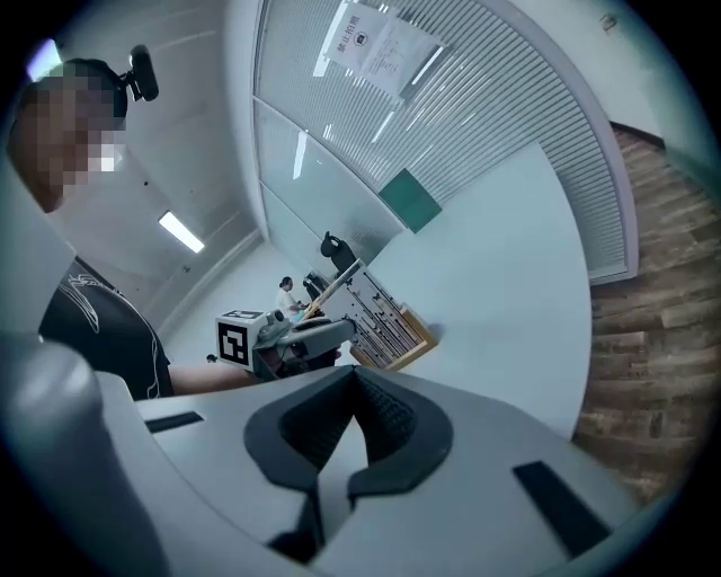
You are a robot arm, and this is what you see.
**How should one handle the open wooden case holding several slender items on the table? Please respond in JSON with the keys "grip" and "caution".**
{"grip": "Hold the wooden frame by its outer edges.", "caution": "Keep the case steady so that the slender items inside do not slide out."}

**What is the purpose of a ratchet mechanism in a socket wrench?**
It allows the handle to swing back freely while turning the fastener in only one direction, so the tool need not be repositioned after each stroke.

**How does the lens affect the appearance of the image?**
The wide fisheye lens curves straight edges strongly and leaves the corners of the image dark.

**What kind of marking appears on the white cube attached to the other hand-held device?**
The cube bears a black-and-white square fiducial marker pattern.

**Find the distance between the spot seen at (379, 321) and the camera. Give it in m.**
That's 0.227 m.

